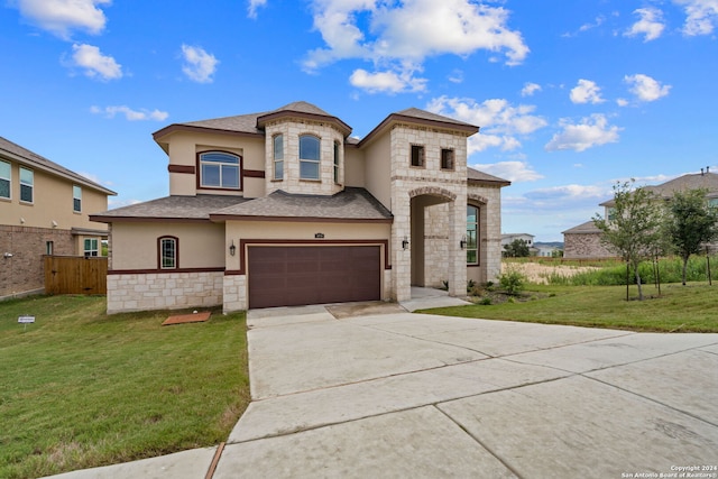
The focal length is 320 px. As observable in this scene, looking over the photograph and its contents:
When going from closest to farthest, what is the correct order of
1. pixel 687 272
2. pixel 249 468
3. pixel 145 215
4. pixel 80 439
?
pixel 249 468, pixel 80 439, pixel 145 215, pixel 687 272

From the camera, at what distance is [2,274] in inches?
592

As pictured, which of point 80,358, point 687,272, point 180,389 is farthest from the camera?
point 687,272

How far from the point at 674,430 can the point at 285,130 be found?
14.5 m

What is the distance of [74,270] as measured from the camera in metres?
17.2

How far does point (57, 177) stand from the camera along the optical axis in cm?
1891

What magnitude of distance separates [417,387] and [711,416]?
2987mm

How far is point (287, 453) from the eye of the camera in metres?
2.90

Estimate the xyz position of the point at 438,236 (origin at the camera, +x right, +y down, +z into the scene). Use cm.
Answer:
(413, -18, 1673)

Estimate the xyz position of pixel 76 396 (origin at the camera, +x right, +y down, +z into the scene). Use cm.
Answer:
(-386, 215, 439)

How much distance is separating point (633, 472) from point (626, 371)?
8.24 ft

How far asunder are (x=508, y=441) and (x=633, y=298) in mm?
11763

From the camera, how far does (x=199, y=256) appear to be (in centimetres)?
1305

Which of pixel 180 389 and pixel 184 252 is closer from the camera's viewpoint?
pixel 180 389

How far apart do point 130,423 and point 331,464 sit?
2.45 meters

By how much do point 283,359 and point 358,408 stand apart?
280 cm

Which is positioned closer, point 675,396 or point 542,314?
point 675,396

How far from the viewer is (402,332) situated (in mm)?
7996

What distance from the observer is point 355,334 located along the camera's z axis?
7938mm

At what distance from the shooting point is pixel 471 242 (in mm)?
17938

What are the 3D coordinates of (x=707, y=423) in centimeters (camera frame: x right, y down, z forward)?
(342, 181, 315)

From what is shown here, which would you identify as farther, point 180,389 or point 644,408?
point 180,389

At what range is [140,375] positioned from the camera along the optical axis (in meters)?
5.20
